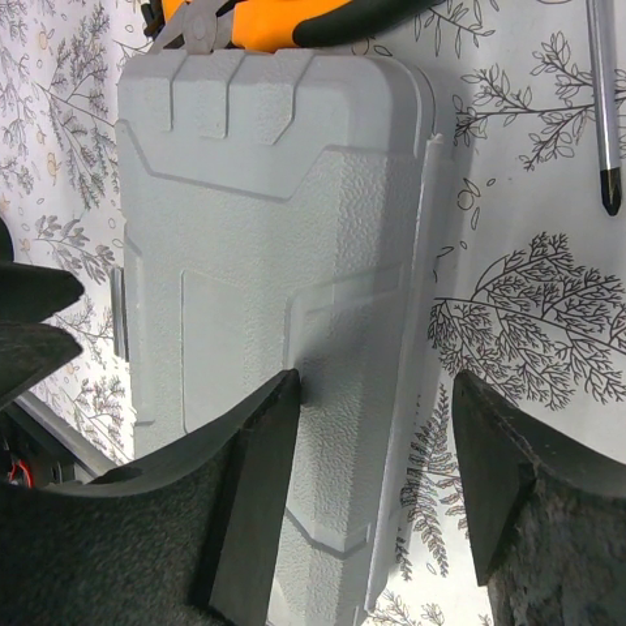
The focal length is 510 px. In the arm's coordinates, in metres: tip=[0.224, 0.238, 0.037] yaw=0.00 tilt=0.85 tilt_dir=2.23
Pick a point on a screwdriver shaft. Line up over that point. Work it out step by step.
Screwdriver shaft: at (604, 111)
Going straight down, the gripper lands at: (376, 382)
Offset right in the image ≈ 0.049 m
Offset up in the image ≈ 0.074 m
Image right, in the arm's axes = (cos(yaw), sin(yaw)) = (cos(0.00), sin(0.00)) = (1.000, 0.000)
Image up, in the arm's axes = (-sin(yaw), cos(yaw)) = (0.000, 1.000)
Move = offset right * image right + offset up * image up = 0.049 * (1.000, 0.000) + 0.074 * (0.000, 1.000) = (0.049, 0.074) m
Target = tip + move = (0.224, 0.238) + (0.049, 0.074) = (0.273, 0.312) m
Length of the move = sqrt(0.049^2 + 0.074^2) = 0.089 m
Already lined up (within 0.02 m)? 0.089 >= 0.02, so no
